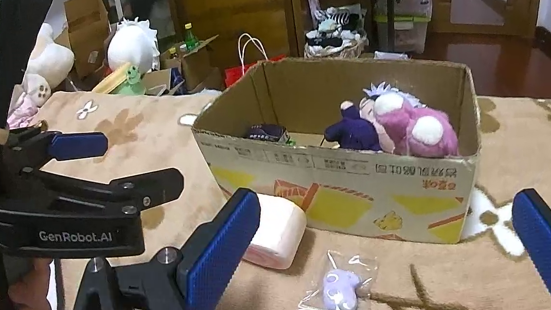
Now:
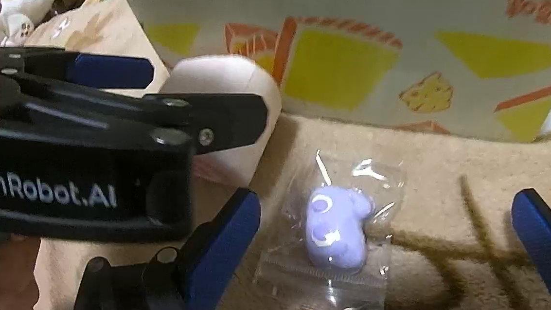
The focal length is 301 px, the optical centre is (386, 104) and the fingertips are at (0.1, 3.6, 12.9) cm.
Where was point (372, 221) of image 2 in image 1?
[360, 287]
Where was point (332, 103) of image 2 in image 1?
[336, 223]
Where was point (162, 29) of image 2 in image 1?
[227, 171]
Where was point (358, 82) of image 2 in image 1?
[351, 214]
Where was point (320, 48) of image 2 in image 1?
[330, 198]
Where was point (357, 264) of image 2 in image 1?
[352, 309]
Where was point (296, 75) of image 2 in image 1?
[316, 208]
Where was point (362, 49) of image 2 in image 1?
[353, 200]
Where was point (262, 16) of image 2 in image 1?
[299, 180]
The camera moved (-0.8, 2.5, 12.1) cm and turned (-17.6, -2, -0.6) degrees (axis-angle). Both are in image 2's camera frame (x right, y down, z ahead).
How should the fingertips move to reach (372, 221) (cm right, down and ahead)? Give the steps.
Same point in image 1: (360, 287)
Lens distortion: too large to triangulate
Depth by eye ≈ 13.1 cm
Right of the camera ≈ -0.6 cm
Down from the camera ≈ 5.4 cm
From the fingertips = (right, down, depth) − fingertips = (-0.6, 5.4, 13.1) − (0.1, 3.6, 12.9) = (-0.7, 1.8, 0.2) cm
Between the fingers? maybe
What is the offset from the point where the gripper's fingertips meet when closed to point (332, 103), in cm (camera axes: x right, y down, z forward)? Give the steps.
Same point in image 1: (336, 223)
Lens distortion: too large to triangulate
Depth by eye ≈ 15.6 cm
Right of the camera = (x − centre x) × depth / focal length = (332 − 386) × 15.6 / 301 = -2.8 cm
Down from the camera = (y − centre y) × depth / focal length = (103 − 104) × 15.6 / 301 = -0.1 cm
From the fingertips = (right, down, depth) − fingertips = (-2.8, -0.1, 15.6) − (0.1, 3.6, 12.9) = (-2.9, -3.7, 2.7) cm
Between the fingers? no
